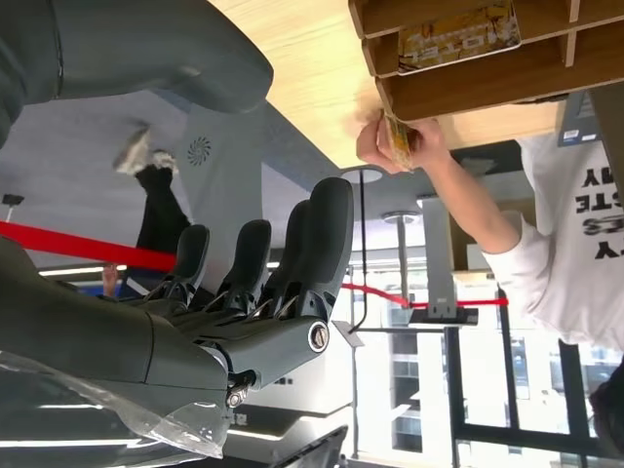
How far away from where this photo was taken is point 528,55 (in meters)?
0.254

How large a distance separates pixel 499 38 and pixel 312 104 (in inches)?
13.31

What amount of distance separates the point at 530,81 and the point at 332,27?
0.199 meters

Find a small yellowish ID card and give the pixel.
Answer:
[397,143]

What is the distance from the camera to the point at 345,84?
0.479m

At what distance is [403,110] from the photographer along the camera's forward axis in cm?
27.9

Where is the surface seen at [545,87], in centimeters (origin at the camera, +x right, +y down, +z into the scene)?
(13.1, -8.3, 24.9)

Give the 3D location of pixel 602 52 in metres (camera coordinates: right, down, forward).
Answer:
(0.154, -0.097, 0.239)

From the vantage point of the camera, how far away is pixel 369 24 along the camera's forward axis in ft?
0.790

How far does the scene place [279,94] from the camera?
49.8 centimetres

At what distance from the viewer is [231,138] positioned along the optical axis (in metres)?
1.253

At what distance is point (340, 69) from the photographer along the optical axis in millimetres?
451

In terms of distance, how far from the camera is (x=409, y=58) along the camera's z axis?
219mm
